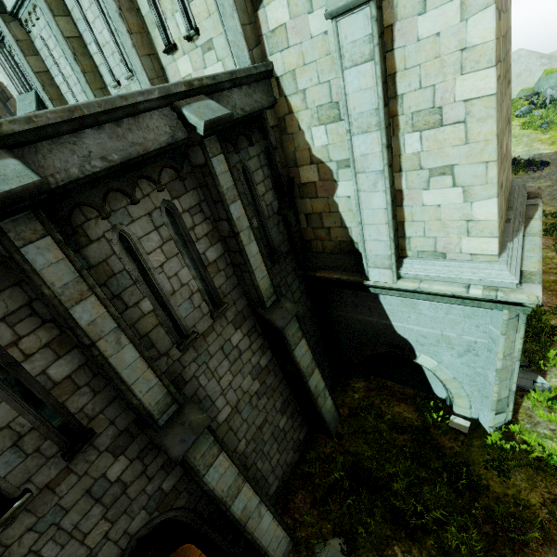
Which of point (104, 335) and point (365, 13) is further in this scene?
point (365, 13)

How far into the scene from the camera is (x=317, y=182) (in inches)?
294

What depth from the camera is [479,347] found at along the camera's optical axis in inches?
287

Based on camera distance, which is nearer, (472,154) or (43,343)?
(43,343)

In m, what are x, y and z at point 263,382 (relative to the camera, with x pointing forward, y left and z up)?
(7.82, 0.41, -2.72)

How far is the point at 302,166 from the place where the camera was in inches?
294

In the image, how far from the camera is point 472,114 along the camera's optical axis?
5105mm

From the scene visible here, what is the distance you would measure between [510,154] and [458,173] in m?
3.59

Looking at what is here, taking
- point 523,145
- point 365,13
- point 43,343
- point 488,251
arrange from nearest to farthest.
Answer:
point 43,343 → point 365,13 → point 488,251 → point 523,145

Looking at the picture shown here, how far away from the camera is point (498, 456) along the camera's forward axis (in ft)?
25.9

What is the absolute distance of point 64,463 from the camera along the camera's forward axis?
4451 millimetres

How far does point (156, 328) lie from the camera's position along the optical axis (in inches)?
213

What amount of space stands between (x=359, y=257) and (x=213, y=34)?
21.4 ft

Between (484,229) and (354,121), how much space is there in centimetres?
334

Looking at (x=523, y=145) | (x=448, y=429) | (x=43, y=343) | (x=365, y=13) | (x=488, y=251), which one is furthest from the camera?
(x=523, y=145)

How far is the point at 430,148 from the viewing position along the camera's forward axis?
5714 millimetres

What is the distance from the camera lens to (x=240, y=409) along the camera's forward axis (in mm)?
7234

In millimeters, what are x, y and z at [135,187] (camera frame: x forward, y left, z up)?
(4784, 2353, 1502)

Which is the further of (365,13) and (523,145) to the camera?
(523,145)

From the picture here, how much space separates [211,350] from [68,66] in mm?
11989

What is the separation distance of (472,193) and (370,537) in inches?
317

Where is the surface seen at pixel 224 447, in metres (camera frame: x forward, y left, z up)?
(5.89, 1.07, -3.32)

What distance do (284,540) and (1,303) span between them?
805 centimetres
